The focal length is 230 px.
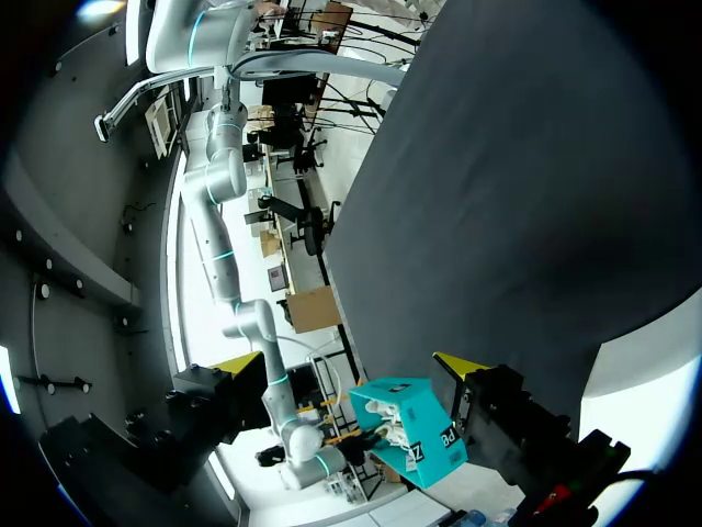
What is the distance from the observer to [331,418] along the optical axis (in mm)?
2422

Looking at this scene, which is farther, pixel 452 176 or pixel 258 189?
pixel 258 189

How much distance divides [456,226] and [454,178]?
96 mm

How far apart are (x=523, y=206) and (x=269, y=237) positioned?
3.352 m

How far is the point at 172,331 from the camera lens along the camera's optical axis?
2.359 metres

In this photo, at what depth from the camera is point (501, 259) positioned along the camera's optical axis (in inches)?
13.17

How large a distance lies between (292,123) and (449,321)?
4.020m

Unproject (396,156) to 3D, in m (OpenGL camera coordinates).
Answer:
(0.124, 0.291, -0.540)

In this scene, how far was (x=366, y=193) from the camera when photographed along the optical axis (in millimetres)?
717

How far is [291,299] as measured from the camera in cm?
257.8

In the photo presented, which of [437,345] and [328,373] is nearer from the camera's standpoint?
[437,345]

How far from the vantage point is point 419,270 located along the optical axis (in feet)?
1.817

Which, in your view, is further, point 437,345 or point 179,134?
point 179,134

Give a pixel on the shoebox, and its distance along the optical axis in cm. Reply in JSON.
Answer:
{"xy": [406, 429], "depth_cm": 42.5}

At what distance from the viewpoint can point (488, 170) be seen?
0.317 m

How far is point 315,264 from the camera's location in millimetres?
3664

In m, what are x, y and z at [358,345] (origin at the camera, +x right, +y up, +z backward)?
(0.044, -0.352, -1.034)

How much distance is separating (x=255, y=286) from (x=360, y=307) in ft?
9.162
